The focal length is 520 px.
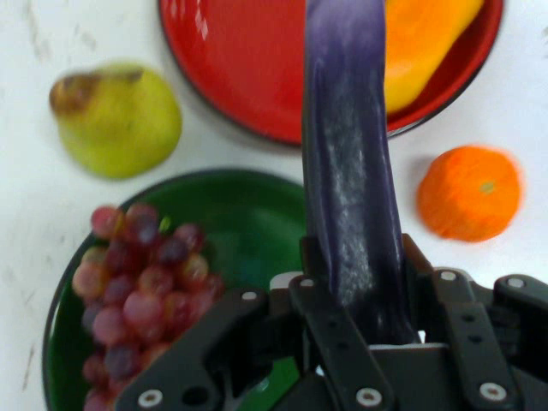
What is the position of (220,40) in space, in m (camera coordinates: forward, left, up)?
(0.402, 0.042, 0.127)

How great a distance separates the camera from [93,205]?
39.0 cm

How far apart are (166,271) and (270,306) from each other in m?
0.193

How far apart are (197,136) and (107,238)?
0.106m

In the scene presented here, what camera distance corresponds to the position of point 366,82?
18.4 centimetres

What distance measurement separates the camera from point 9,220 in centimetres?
39.1

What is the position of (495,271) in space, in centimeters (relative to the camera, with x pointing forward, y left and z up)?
(36.7, -15.5, -4.7)

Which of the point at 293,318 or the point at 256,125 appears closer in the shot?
the point at 293,318

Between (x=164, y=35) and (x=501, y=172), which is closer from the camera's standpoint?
(x=501, y=172)

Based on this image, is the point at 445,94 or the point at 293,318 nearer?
the point at 293,318

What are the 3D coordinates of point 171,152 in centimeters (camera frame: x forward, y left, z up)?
(39.5, 7.8, 4.0)

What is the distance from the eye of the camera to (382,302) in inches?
6.83

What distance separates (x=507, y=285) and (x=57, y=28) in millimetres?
407

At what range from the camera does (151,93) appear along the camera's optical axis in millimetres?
383

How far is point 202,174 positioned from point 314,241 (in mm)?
190

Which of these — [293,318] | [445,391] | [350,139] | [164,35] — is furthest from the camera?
[164,35]

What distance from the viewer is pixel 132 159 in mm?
386

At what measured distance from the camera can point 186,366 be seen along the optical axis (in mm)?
113

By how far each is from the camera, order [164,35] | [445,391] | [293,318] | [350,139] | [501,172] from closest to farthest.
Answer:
1. [445,391]
2. [293,318]
3. [350,139]
4. [501,172]
5. [164,35]

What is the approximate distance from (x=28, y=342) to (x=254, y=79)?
0.251 meters

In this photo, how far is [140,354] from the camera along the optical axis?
0.313 meters

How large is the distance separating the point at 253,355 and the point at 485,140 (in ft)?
1.005

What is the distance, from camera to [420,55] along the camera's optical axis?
34.0 cm
